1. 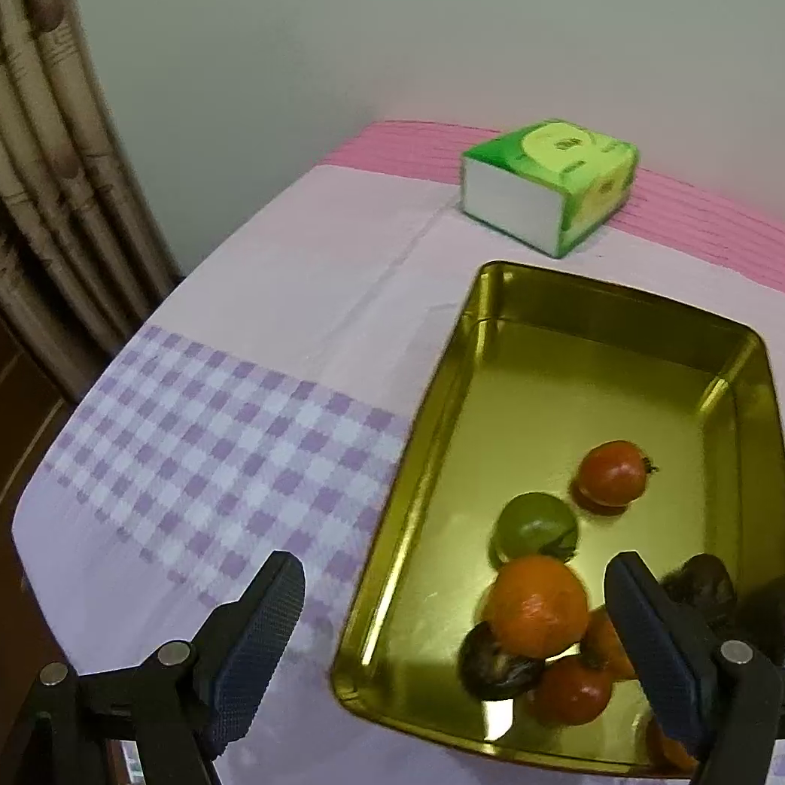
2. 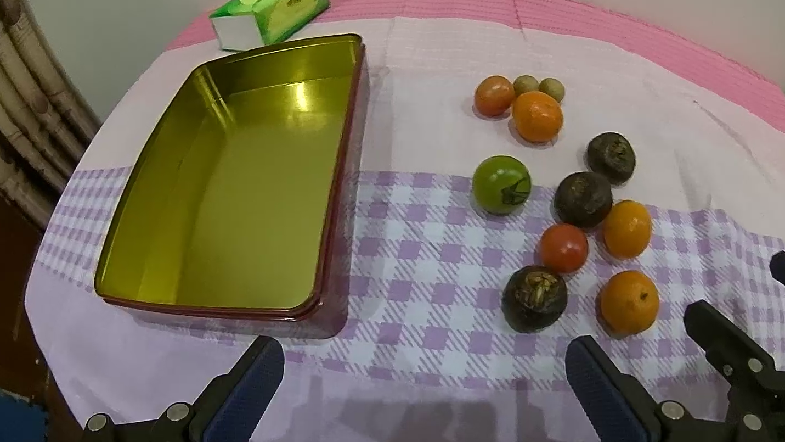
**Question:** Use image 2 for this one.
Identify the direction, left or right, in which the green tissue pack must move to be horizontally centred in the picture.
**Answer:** right

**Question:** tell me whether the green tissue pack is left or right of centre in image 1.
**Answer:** right

